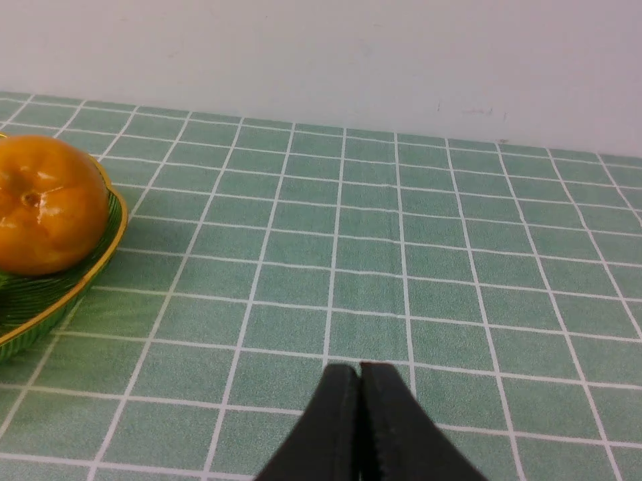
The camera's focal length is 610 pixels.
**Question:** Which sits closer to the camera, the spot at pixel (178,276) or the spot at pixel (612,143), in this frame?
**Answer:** The spot at pixel (178,276) is closer.

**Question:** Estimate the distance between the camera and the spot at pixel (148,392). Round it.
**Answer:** The camera is 0.31 m from the spot at pixel (148,392).

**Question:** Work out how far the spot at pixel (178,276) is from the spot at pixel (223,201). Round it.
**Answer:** It's about 0.09 m.

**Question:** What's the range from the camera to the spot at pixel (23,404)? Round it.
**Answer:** The depth is 0.30 m.

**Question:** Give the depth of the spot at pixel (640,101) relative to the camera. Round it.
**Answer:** The camera is 0.56 m from the spot at pixel (640,101).

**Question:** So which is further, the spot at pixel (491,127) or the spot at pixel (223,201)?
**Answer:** The spot at pixel (491,127) lies farther out.

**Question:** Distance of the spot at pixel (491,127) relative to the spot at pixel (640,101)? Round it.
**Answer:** 0.14 m

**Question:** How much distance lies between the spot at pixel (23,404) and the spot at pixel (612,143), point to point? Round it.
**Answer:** ~0.54 m

